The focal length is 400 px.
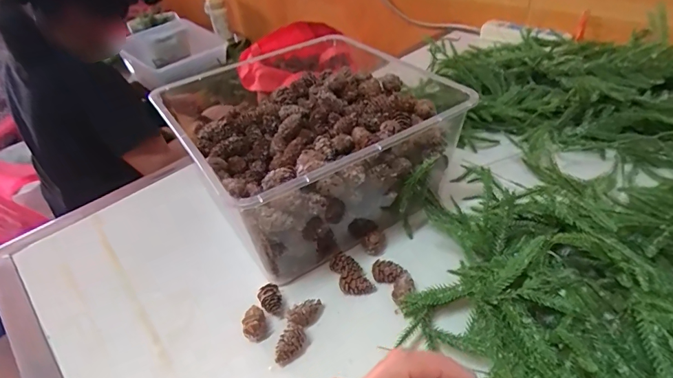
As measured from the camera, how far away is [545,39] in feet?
2.493

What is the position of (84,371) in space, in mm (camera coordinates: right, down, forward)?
(-238, 173, 380)

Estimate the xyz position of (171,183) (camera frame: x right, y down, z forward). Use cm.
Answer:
(-24.3, -0.9, 59.2)

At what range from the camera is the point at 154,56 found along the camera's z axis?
151.9 centimetres

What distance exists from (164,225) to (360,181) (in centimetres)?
34.6

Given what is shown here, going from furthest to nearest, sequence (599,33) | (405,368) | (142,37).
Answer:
(142,37)
(599,33)
(405,368)

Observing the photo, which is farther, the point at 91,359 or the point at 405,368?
the point at 91,359

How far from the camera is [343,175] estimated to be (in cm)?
40.4

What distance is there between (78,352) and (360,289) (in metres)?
0.286

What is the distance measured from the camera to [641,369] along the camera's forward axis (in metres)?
0.324

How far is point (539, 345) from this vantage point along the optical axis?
30.9cm

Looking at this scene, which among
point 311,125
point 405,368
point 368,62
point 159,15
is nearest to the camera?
point 405,368

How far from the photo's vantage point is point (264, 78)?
1200 millimetres

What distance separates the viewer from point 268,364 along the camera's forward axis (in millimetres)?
370

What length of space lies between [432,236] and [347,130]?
0.533ft

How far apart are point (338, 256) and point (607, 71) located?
52.9 cm

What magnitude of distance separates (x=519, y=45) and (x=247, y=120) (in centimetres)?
56.1

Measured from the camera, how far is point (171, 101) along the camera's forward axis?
1.153 meters

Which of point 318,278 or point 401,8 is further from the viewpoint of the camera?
point 401,8

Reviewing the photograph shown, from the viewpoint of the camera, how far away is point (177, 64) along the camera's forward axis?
54.89 inches

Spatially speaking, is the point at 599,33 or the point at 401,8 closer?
the point at 599,33

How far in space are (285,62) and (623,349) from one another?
3.468 feet

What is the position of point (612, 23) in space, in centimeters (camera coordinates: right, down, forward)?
(57.9, -34.7, 84.3)
